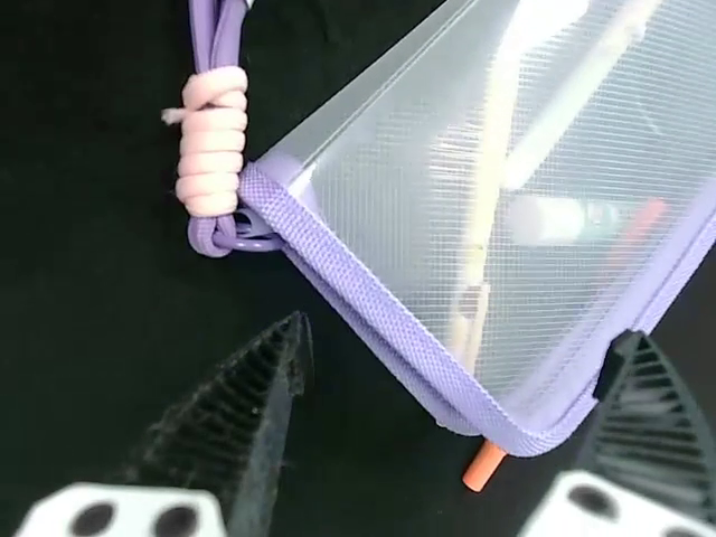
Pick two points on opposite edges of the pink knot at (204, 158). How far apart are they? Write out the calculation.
Actual size ≈ 3.6 cm
Opposite edges: (204, 73), (204, 216)
Size in the image = 216 − 73 = 143 px
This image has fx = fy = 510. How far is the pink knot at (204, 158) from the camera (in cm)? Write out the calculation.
Distance = focal length × actual size / size in the image = 510 × 3.6 / 143 = 12.8 cm
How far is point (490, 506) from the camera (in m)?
0.239
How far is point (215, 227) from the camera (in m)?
0.139
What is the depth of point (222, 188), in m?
0.135
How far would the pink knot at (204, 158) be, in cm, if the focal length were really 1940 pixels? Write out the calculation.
Distance = focal length × actual size / size in the image = 1940 × 3.6 / 143 = 48.8 cm
